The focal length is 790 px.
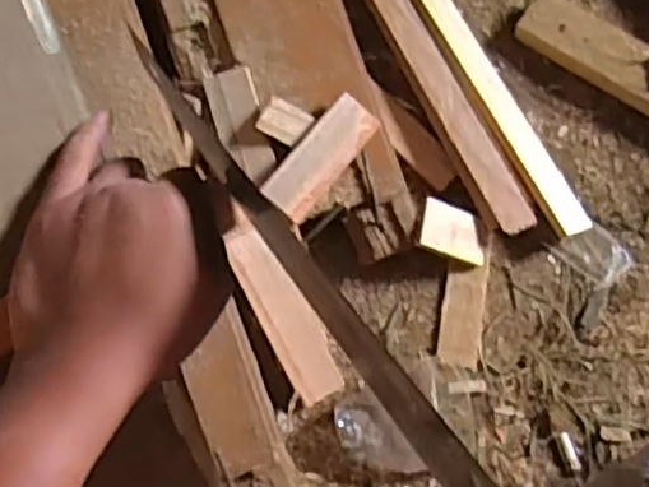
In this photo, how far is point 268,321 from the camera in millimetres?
572

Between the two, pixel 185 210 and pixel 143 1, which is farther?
pixel 143 1

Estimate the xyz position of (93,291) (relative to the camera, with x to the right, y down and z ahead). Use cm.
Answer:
(-11.2, 2.3, 39.9)

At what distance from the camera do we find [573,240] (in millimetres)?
626

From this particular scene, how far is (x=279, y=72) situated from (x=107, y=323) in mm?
267

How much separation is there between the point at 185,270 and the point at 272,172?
176 millimetres

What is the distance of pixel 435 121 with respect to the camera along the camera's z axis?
0.638 metres

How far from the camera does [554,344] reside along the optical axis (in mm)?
600

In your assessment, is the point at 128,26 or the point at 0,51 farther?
the point at 128,26

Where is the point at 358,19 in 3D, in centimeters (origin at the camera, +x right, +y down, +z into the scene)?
(3.1, -19.8, 68.5)

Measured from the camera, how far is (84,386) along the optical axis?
15.15 inches

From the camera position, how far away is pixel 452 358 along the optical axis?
0.594m

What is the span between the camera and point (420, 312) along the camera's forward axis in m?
0.614

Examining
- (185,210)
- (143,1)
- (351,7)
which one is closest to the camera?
(185,210)

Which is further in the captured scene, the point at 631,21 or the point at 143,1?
the point at 631,21

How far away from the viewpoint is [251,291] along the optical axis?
0.567 m

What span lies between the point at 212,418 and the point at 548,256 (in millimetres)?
290

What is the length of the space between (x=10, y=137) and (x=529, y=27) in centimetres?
43.4

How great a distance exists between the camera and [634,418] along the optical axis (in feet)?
1.898

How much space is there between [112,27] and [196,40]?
2.64 inches

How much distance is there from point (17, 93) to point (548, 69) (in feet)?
1.431

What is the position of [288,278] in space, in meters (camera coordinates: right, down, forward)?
(-0.025, 0.025, 0.575)

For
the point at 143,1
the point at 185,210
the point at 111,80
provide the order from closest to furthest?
the point at 185,210 → the point at 111,80 → the point at 143,1
